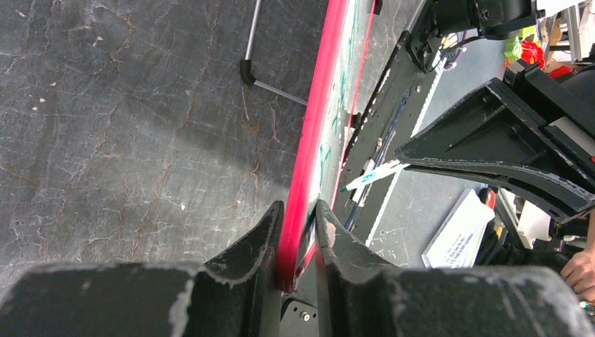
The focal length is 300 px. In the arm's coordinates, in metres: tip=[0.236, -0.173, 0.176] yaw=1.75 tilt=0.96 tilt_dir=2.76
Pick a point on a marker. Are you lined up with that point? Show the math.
Marker: pixel (391, 166)
Spot straight below the gripper: (188, 171)
Offset right in the picture ≈ 0.121 m
Offset up in the picture ≈ 0.008 m
Picture right, in the arm's axes = (cos(yaw), sin(yaw)) = (cos(1.75), sin(1.75)) = (-0.178, 0.984)
Picture up, in the arm's axes = (-sin(yaw), cos(yaw)) = (-0.984, -0.178)
Move = offset right × picture right + offset up × picture up = 0.121 × (-0.178, 0.984) + 0.008 × (-0.984, -0.178) = (-0.029, 0.118) m
Target = tip + move = (0.236, -0.173) + (-0.029, 0.118) = (0.207, -0.055) m
Length of the move = √((-0.029)² + 0.118²) = 0.122 m
Lined up (within 0.02 m)? 0.122 ≥ 0.02, so no
